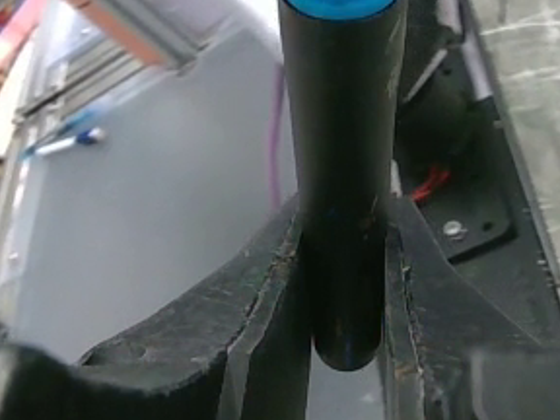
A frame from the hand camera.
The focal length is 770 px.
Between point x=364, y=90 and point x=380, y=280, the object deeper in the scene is point x=380, y=280.
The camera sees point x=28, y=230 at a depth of 84.7 cm.
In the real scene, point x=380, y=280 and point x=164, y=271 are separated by 55.6 cm, point to point.
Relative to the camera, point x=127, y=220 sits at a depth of 74.0 cm.
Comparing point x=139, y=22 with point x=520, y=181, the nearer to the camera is point x=520, y=181.
